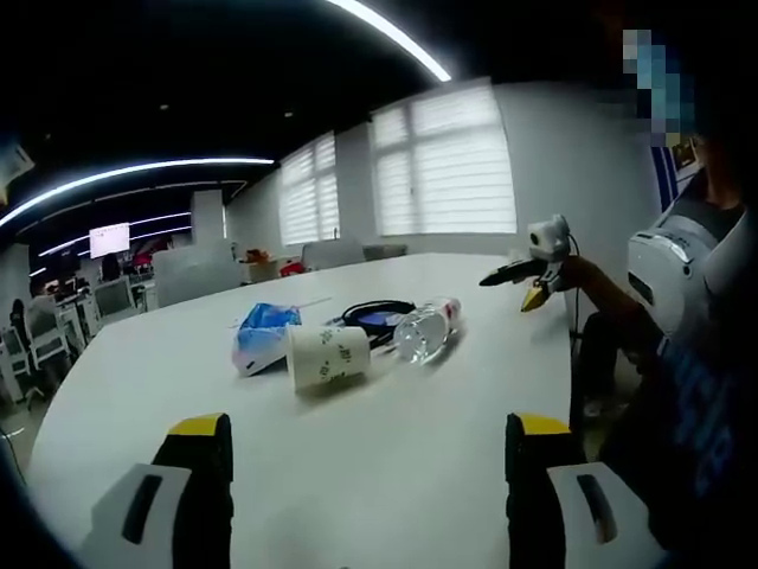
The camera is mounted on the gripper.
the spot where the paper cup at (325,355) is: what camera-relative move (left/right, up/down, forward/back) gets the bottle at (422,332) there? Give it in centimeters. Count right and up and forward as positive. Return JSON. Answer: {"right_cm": -10.4, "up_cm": -1.6, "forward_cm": -5.3}
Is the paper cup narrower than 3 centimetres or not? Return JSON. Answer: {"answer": false}
